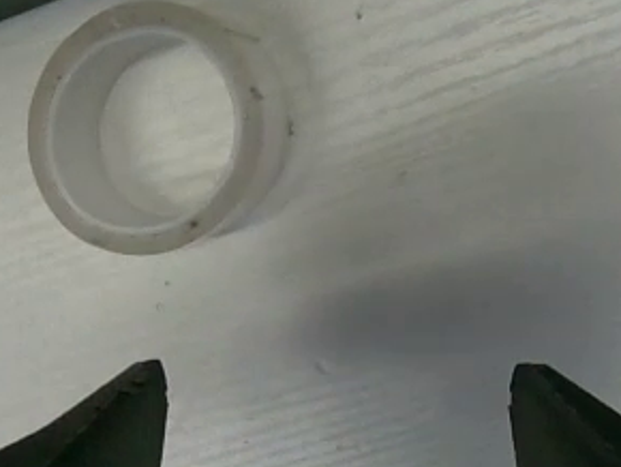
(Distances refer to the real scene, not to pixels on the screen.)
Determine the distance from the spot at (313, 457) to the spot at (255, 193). 61 millimeters
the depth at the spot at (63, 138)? 176 millimeters
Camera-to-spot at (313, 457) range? 187 millimeters
